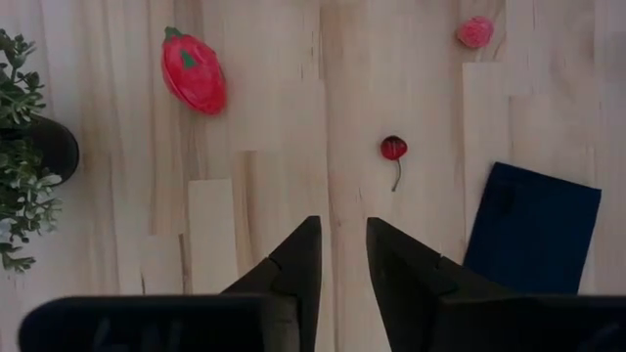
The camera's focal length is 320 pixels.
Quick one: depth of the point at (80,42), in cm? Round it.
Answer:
That's 29 centimeters.
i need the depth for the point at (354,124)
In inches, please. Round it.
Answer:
Maybe 12 inches.
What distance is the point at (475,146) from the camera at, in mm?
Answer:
It's 319 millimeters away.
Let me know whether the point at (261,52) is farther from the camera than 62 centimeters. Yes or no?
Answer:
no
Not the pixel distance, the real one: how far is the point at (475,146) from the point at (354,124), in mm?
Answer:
approx 126 millimeters
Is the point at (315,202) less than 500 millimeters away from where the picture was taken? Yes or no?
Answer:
yes
